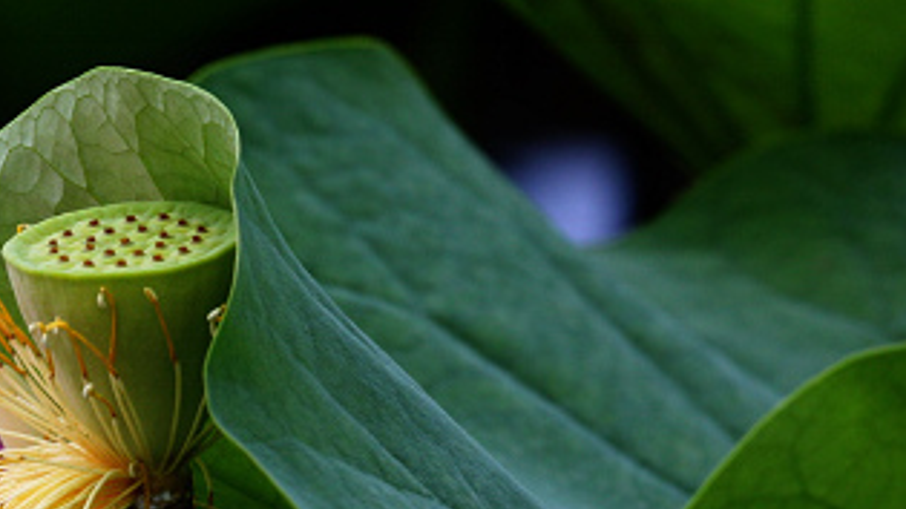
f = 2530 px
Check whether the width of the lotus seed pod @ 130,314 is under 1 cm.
No.
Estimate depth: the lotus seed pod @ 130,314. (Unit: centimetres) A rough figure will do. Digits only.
35
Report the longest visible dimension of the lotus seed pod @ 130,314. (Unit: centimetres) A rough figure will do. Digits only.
4
